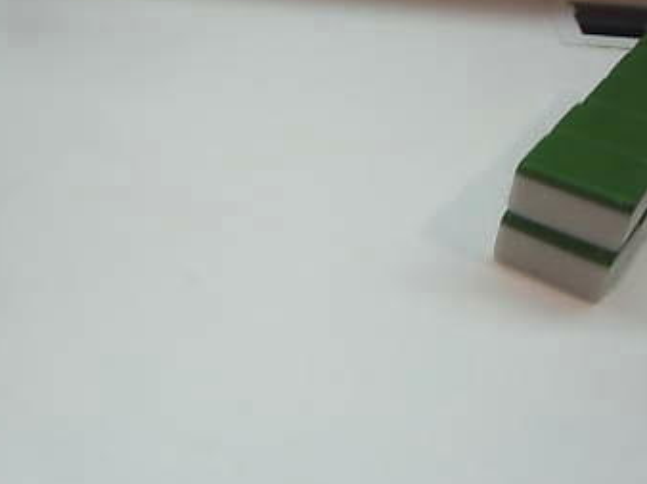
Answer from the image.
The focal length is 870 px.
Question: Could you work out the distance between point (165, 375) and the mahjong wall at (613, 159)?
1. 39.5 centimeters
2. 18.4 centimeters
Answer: 2

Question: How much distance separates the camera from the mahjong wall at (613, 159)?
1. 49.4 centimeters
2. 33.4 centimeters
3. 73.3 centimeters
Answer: 2

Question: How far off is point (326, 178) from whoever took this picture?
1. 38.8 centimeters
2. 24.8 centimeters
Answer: 1

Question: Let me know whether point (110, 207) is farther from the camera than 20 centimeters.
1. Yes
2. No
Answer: 1

